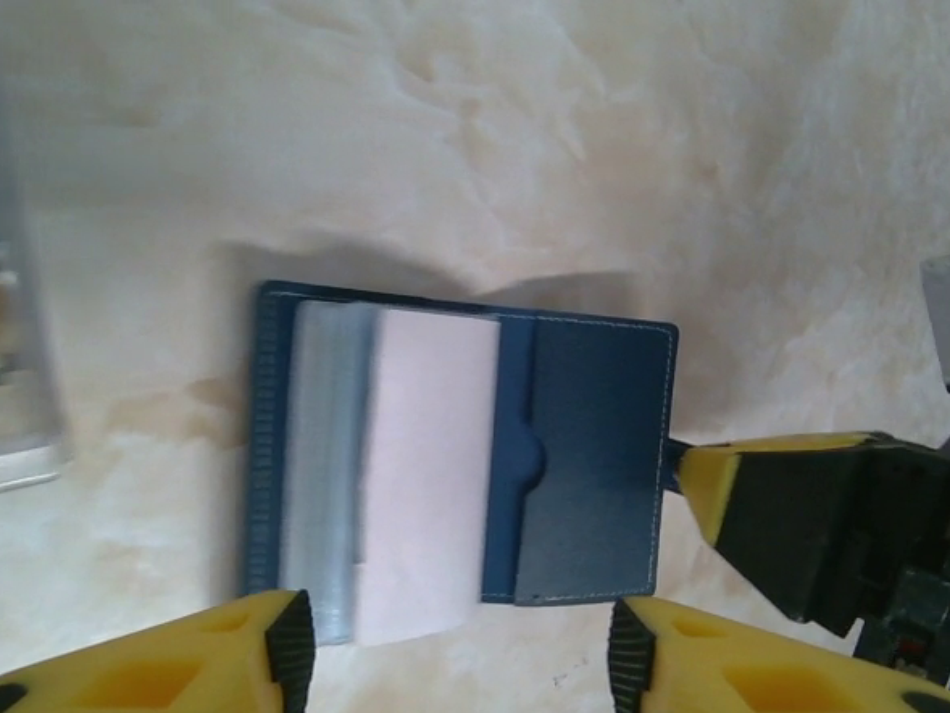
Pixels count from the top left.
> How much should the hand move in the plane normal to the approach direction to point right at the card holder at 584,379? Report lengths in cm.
right by 4.2 cm, then down by 2.1 cm
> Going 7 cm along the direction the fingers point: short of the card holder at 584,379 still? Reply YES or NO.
YES
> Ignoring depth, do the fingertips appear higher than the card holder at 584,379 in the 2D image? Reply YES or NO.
NO
